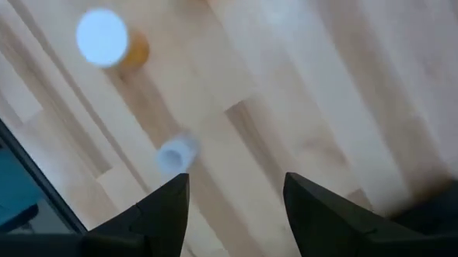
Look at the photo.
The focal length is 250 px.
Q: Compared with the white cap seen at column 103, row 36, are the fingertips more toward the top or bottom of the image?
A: bottom
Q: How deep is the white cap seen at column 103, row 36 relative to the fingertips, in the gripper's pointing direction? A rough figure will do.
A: roughly 0.13 metres
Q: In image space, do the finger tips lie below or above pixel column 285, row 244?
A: above
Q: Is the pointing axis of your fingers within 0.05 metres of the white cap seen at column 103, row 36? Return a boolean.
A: false
